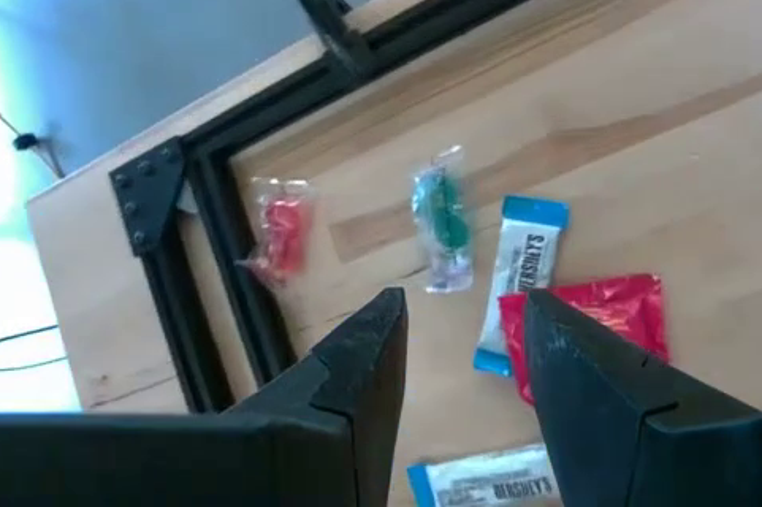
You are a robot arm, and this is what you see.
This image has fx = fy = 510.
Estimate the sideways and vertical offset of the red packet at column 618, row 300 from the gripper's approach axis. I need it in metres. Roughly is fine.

Go 0.09m to the right and 0.07m down.

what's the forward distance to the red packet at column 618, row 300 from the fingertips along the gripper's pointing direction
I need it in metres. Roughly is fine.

Looks like 0.13m.

